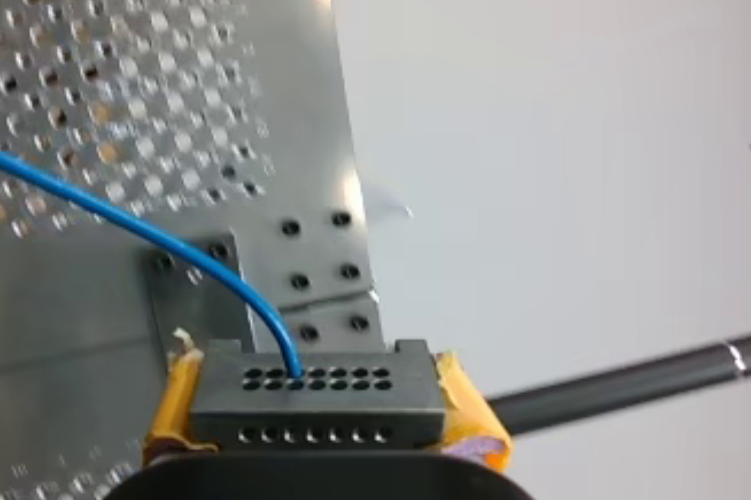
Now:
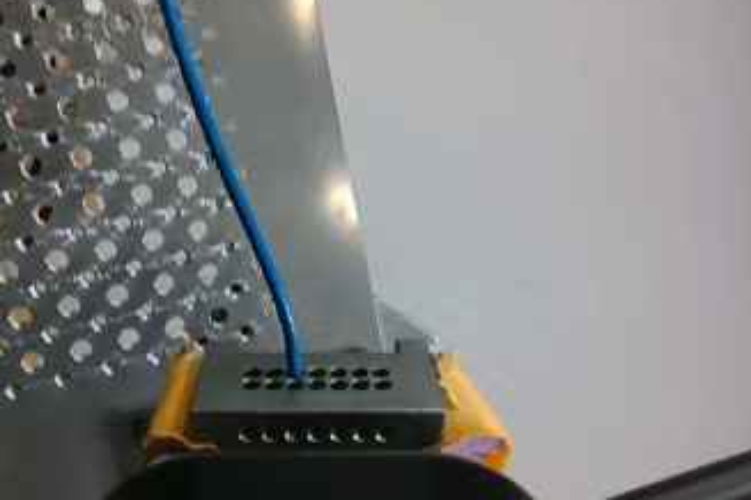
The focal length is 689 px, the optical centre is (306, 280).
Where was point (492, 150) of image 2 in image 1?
[468, 59]
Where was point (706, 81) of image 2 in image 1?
[658, 10]
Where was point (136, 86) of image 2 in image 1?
out of view
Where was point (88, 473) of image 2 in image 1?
[117, 295]
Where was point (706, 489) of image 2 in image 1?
[646, 374]
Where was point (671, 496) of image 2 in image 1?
[615, 377]
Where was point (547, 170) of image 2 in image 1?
[515, 81]
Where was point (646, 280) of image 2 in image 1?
[600, 185]
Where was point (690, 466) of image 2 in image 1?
[634, 355]
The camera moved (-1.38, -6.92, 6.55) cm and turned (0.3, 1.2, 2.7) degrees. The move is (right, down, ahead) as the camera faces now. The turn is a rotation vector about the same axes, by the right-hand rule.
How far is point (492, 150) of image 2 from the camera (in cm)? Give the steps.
Match in image 1: (468, 59)
Lens distortion: small
Corrected for the turn = (468, 59) rotated by (-0.3, -1.2, -2.7) degrees = (442, 57)
Disparity in y = 57 - 150 = -93 px
Pixels from centre = 57 - 280 = -223 px
Depth = (focal length × move down - pixels from centre × move ahead) / disparity = (689 × (-6.92) - (-223) × 6.55) / (-93) = (-4767.88 - (-1460.65)) / (-93) = -3307.23 / (-93) = 35.6 cm
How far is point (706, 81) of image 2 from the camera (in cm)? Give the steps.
Match in image 1: (658, 10)
Lens distortion: small
Corrected for the turn = (658, 10) rotated by (-0.3, -1.2, -2.7) degrees = (626, 1)
Disparity in x = 626 - 706 = -80 px
Pixels from centre = 626 - 306 = 320 px
Depth = (focal length × move right - pixels from centre × move ahead) / disparity = (689 × (-1.38) - 320 × 6.55) / (-80) = (-950.82 - 2096) / (-80) = -3046.82 / (-80) = 38.1 cm
